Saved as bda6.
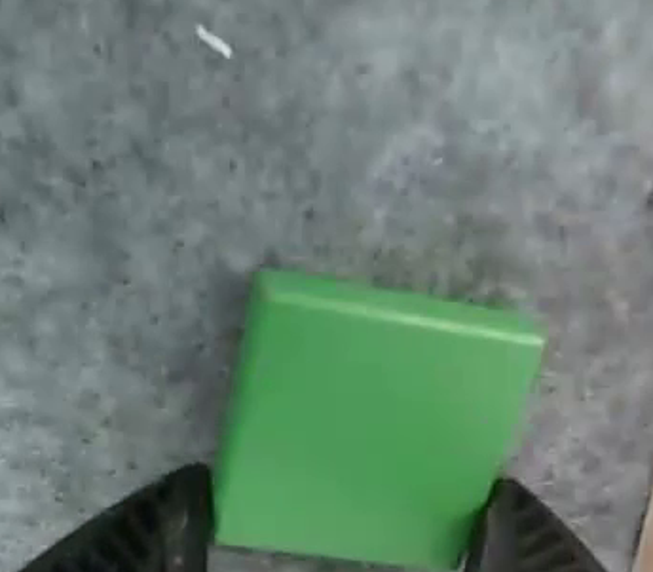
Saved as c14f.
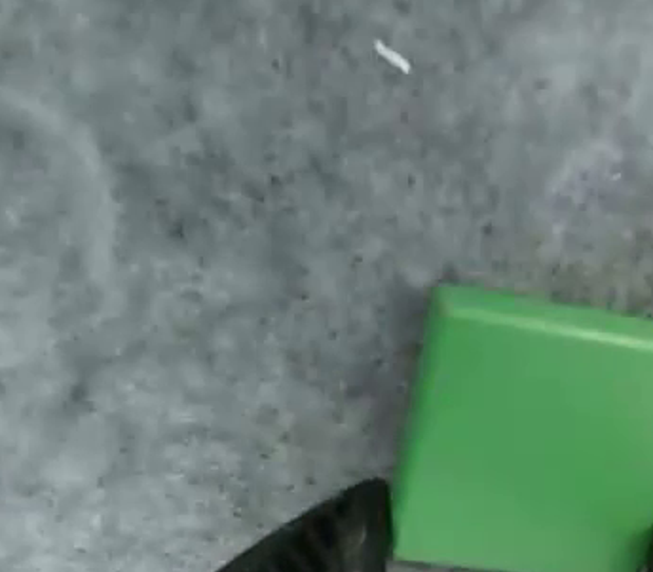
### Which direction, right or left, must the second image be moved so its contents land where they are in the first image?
left

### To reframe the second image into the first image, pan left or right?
right

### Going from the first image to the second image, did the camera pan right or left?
left

